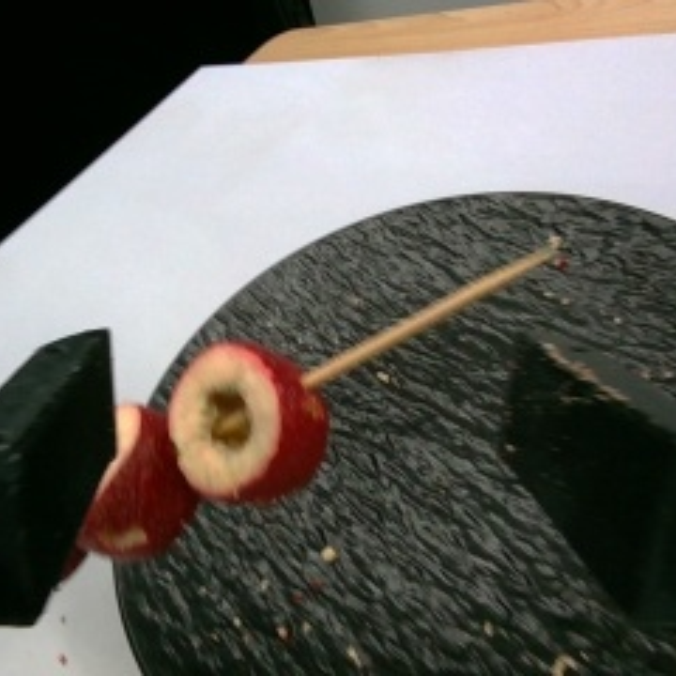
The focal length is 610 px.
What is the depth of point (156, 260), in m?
0.368
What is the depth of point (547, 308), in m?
0.201
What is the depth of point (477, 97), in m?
0.331
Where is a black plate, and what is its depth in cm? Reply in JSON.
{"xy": [454, 592], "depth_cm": 15.8}
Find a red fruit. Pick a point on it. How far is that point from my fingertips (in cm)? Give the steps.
Where the fingertips would meet: pixel (314, 373), depth ≈ 11.2 cm
Red fruit: pixel (249, 421), depth ≈ 11.1 cm
Forward = object depth − fingertip depth = 11.1 − 11.2 = -0.1 cm
Right of the fingertips ≈ -1.2 cm
Down from the fingertips ≈ 0.9 cm
Distance = √(forward² + right² + down²) = √((-0.1)² + (-1.2)² + 0.9²) = 1.5 cm
